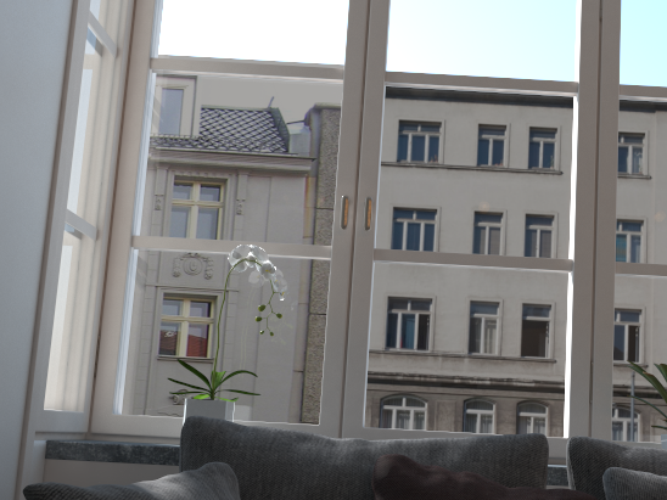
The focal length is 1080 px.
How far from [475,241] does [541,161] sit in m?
5.69

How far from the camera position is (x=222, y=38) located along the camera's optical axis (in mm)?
30710

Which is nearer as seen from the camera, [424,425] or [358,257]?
[358,257]

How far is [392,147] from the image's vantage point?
61.0 meters

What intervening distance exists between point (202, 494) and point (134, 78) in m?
1.47

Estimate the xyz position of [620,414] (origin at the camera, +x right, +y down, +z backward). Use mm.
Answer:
(14765, 8486, -54462)

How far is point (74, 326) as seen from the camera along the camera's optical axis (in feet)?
61.5

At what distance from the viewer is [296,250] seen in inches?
122

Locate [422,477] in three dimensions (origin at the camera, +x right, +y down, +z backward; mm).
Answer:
(187, 475, -2242)

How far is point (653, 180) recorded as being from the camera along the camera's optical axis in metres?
55.5

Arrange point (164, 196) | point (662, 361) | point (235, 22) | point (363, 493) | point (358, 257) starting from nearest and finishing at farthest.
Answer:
1. point (363, 493)
2. point (358, 257)
3. point (235, 22)
4. point (662, 361)
5. point (164, 196)

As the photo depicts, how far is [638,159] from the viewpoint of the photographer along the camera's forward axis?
56.0 meters

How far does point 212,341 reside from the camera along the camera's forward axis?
200 ft

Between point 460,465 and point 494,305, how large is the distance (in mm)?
56479

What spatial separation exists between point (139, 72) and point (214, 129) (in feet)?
196

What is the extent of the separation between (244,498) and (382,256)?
979 mm

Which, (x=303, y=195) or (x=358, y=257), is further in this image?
(x=303, y=195)

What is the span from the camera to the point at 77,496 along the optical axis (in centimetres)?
197

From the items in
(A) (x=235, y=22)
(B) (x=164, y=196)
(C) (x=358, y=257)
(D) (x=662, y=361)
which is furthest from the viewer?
(B) (x=164, y=196)

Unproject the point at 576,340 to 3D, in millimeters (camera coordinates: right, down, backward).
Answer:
(680, 253, -2972)

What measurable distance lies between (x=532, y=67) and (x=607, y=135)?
2620cm

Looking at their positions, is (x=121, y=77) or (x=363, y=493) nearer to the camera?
(x=363, y=493)

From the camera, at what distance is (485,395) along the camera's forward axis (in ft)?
189
